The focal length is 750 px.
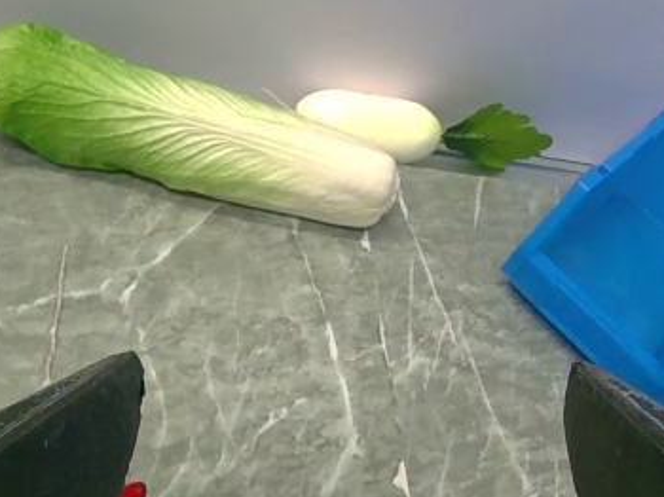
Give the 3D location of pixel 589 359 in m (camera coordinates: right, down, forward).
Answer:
(0.209, 0.090, 0.587)

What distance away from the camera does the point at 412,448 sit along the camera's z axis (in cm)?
49.9

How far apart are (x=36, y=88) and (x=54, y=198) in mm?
78

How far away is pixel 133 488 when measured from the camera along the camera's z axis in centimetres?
29.9

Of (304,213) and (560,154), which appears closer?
(304,213)

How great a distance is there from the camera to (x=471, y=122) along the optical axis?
65.6cm

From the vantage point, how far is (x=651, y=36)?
615mm

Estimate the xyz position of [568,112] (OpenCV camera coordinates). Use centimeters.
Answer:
(21.9, -12.5, 68.1)

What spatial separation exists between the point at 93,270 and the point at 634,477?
0.459 metres

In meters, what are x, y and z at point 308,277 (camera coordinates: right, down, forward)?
(-0.017, 0.022, 0.561)

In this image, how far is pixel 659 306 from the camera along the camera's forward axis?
648 mm

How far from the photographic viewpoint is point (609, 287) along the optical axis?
2.109 feet

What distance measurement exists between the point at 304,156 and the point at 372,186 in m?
0.055

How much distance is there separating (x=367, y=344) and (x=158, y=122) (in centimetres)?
21.2

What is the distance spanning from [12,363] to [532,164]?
1.626 feet

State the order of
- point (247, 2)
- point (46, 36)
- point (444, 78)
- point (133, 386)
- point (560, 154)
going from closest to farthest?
point (133, 386), point (46, 36), point (247, 2), point (444, 78), point (560, 154)

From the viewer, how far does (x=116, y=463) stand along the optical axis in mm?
137

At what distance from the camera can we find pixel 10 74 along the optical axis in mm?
502

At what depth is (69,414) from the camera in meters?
0.116

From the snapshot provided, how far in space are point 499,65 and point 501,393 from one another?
0.279m

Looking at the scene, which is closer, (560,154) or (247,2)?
(247,2)

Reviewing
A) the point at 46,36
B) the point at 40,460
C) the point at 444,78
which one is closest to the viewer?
the point at 40,460

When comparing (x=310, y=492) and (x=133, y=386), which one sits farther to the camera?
(x=310, y=492)
